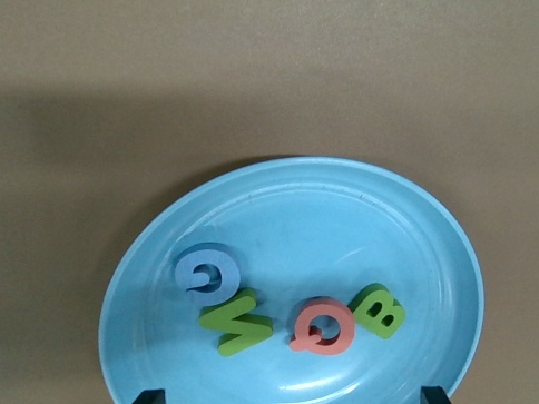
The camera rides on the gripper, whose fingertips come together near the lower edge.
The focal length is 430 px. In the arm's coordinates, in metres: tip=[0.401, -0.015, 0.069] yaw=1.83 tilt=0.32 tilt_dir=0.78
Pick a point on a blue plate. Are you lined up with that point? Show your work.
Blue plate: pixel (313, 226)
Where the gripper would land: (277, 298)
Offset right in the image: about 0.020 m
Offset up in the image: about 0.040 m
Image right, in the arm's axes = (cos(yaw), sin(yaw)) = (cos(1.83), sin(1.83)) = (-0.256, 0.967)
Image up, in the arm's axes = (-sin(yaw), cos(yaw)) = (-0.967, -0.256)
Move = offset right * image right + offset up * image up = 0.020 * (-0.256, 0.967) + 0.040 * (-0.967, -0.256) = (-0.044, 0.009) m
Goal = tip + move = (0.401, -0.015) + (-0.044, 0.009) = (0.357, -0.006) m
Distance to move = sqrt((-0.044)^2 + 0.009^2) = 0.045 m
Lined up (within 0.02 m)? 0.045 >= 0.02, so no
